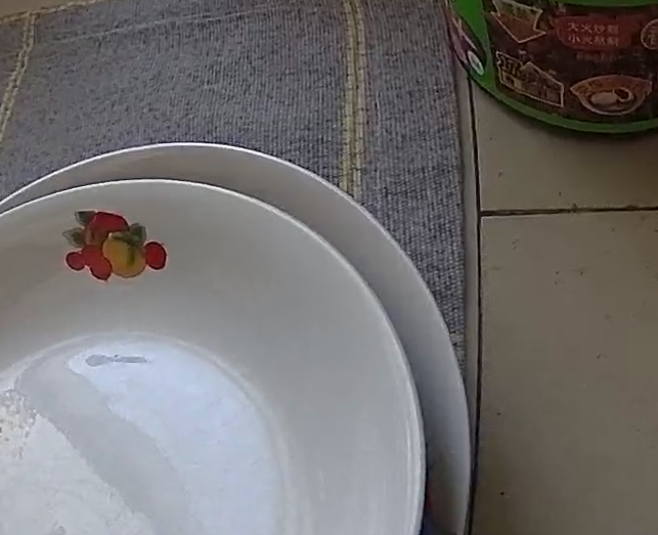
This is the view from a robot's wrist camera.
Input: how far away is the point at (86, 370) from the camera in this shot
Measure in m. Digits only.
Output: 0.169
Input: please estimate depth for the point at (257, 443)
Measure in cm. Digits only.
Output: 15.0
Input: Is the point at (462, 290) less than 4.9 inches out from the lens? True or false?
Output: False
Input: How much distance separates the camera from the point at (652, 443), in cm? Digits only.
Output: 17.1
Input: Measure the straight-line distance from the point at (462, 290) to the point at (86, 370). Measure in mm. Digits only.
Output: 98
